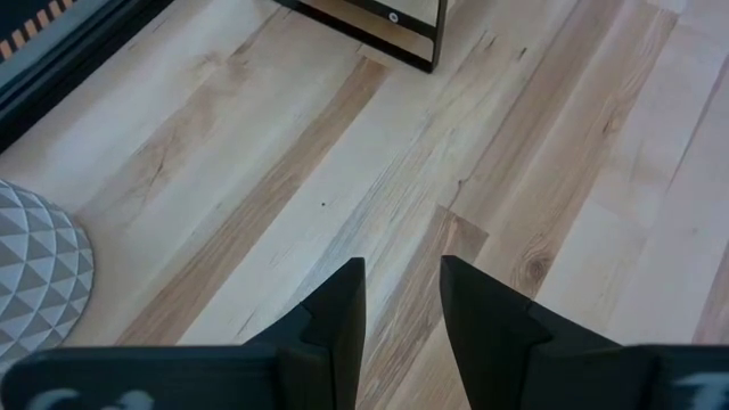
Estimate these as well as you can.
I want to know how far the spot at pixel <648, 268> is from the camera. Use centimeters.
24 centimeters
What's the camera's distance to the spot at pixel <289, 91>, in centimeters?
31 centimeters
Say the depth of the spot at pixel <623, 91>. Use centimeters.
29 centimeters
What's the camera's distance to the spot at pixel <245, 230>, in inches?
10 inches
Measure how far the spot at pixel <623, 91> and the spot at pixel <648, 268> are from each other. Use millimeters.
142 millimeters
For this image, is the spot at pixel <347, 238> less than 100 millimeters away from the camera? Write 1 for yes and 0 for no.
0
